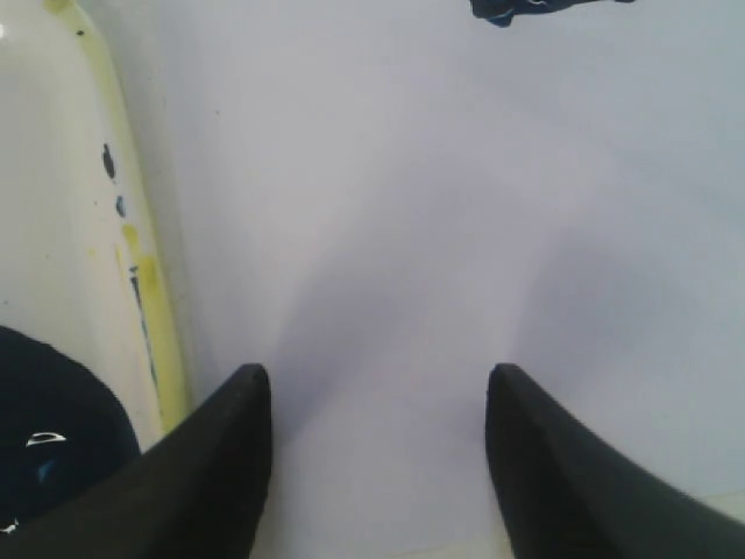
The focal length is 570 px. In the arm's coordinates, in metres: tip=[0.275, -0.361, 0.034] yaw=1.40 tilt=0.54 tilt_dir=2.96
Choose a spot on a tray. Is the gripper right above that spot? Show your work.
Tray: pixel (70, 233)
Going straight down, the gripper lands at: (377, 402)
Error right in the picture ≈ -0.072 m
Error up in the picture ≈ 0.038 m
Picture right, in the arm's axes = (cos(yaw), sin(yaw)) = (cos(1.40), sin(1.40)) = (0.170, 0.985)
Picture up, in the arm's axes = (-sin(yaw), cos(yaw)) = (-0.985, 0.170)
Move = error right × picture right + error up × picture up = -0.072 × (0.170, 0.985) + 0.038 × (-0.985, 0.170) = (-0.050, -0.064) m
Goal = tip + move = (0.275, -0.361) + (-0.050, -0.064) = (0.225, -0.425) m
Length of the move = √((-0.050)² + (-0.064)²) = 0.081 m
Lined up (within 0.02 m)? 0.081 ≥ 0.02, so no
